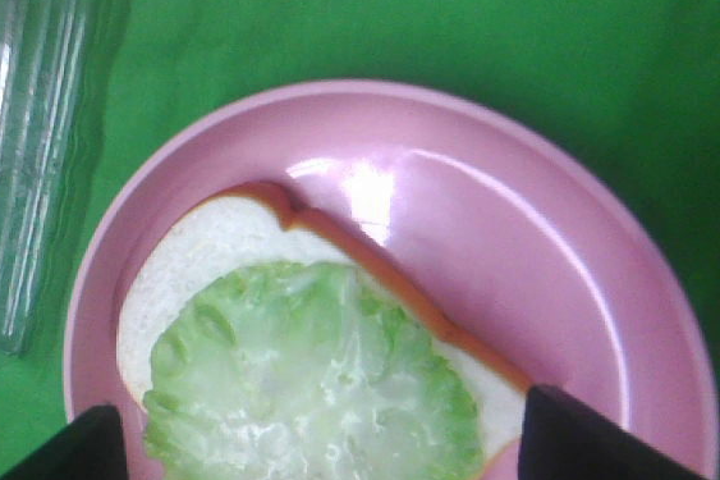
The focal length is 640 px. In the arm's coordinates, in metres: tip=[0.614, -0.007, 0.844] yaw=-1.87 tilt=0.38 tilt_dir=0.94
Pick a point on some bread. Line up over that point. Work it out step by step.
Bread: at (202, 255)
Where the gripper would land: (404, 313)
Offset right in the picture ≈ -0.075 m
Offset up in the picture ≈ 0.010 m
Picture right, in the arm's axes = (cos(yaw), sin(yaw)) = (cos(-1.87), sin(-1.87)) = (-0.295, -0.956)
Picture up, in the arm's axes = (-sin(yaw), cos(yaw)) = (0.956, -0.295)
Move = offset right × picture right + offset up × picture up = -0.075 × (-0.295, -0.956) + 0.010 × (0.956, -0.295) = (0.032, 0.069) m
Target = tip + move = (0.614, -0.007) + (0.032, 0.069) = (0.646, 0.062) m
Length of the move = √(0.032² + 0.069²) = 0.076 m
Lined up before the move (within 0.02 m)? 0.076 ≥ 0.02, so no
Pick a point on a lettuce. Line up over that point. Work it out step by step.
Lettuce: at (311, 443)
Where the gripper would land: (404, 313)
Offset right in the picture ≈ -0.029 m
Offset up in the picture ≈ -0.049 m
Picture right, in the arm's axes = (cos(yaw), sin(yaw)) = (cos(-1.87), sin(-1.87)) = (-0.295, -0.956)
Picture up, in the arm's axes = (-sin(yaw), cos(yaw)) = (0.956, -0.295)
Move = offset right × picture right + offset up × picture up = -0.029 × (-0.295, -0.956) + (-0.049) × (0.956, -0.295) = (-0.038, 0.042) m
Target = tip + move = (0.614, -0.007) + (-0.038, 0.042) = (0.576, 0.035) m
Length of the move = √((-0.038)² + 0.042²) = 0.057 m
Lined up before the move (within 0.02 m)? 0.057 ≥ 0.02, so no
